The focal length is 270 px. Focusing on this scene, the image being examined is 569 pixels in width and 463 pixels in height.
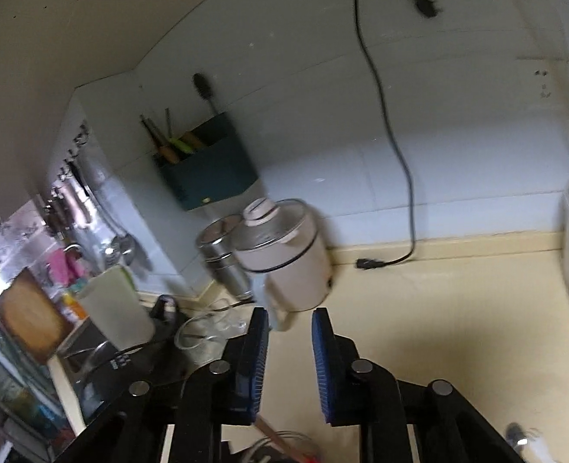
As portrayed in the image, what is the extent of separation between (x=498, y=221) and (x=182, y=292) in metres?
0.79

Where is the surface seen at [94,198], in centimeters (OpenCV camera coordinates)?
(-55.0, -10.5, 63.7)

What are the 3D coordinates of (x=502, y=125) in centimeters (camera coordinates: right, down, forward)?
(37.3, -19.1, 32.2)

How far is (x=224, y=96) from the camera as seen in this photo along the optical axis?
522 millimetres

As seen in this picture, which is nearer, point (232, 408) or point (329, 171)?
point (232, 408)

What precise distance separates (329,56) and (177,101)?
38.0cm

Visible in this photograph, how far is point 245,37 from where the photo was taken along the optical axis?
0.43 m

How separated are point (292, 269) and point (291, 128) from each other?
277 millimetres

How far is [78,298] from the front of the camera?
16.71 inches

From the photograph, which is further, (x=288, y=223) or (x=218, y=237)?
(x=218, y=237)

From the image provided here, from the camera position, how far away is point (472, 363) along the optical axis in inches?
11.08

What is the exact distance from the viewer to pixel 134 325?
49.1 centimetres

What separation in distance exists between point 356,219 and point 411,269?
0.16m

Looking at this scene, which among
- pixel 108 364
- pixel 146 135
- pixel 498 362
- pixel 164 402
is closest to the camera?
pixel 164 402

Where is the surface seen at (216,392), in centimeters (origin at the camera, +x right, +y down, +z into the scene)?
(-2.1, 4.7, 6.8)

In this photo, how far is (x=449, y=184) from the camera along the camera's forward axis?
428 millimetres

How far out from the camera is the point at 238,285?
636 millimetres

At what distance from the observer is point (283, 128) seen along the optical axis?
1.694 ft

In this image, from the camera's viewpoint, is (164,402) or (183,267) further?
(183,267)

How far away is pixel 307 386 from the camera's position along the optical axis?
37.7 centimetres

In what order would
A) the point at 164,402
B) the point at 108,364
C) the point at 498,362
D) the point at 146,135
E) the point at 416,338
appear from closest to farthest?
the point at 164,402
the point at 498,362
the point at 416,338
the point at 108,364
the point at 146,135

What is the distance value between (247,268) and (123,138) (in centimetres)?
43.8

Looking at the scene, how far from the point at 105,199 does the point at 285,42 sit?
589 millimetres
